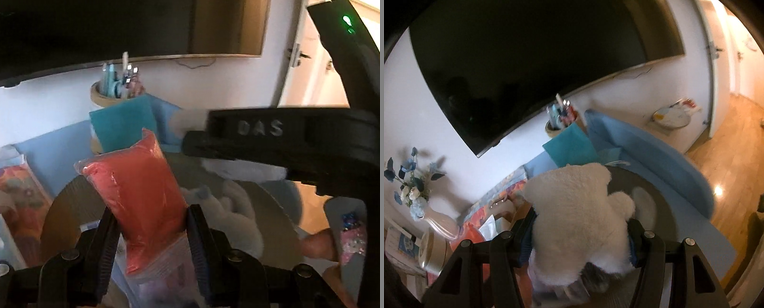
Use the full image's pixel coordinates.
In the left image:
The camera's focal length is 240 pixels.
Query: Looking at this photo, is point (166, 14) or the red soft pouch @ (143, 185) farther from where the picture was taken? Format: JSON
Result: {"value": "point (166, 14)"}
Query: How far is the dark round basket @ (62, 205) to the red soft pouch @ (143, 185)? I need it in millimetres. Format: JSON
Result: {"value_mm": 152}
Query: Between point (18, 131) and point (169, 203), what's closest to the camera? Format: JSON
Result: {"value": "point (169, 203)"}
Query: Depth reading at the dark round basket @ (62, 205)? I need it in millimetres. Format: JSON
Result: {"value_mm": 211}
